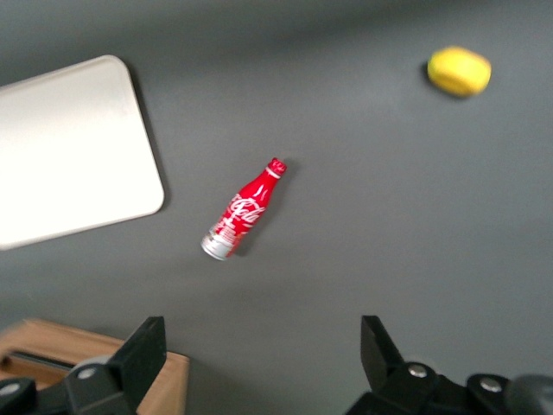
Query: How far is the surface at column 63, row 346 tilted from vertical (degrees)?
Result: 2 degrees
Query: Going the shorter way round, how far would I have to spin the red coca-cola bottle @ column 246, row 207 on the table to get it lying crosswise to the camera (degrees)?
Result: 53 degrees
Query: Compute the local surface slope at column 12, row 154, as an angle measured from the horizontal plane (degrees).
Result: 0 degrees
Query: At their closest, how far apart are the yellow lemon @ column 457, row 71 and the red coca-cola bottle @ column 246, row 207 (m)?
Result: 0.244 m
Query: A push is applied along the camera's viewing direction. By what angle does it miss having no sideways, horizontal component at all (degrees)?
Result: 13 degrees
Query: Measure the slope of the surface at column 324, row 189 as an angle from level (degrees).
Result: 0 degrees
